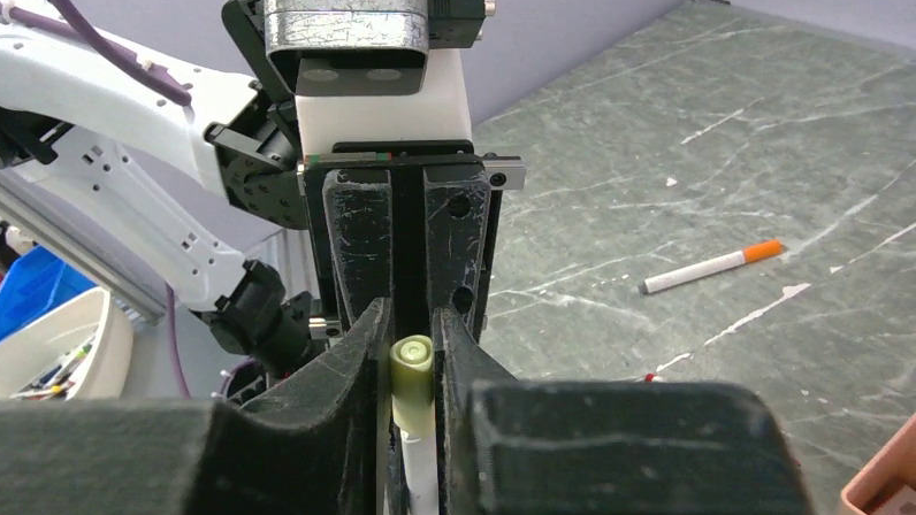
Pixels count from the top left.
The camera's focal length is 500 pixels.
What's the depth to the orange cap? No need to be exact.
44 centimeters

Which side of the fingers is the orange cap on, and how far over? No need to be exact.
29 centimeters right

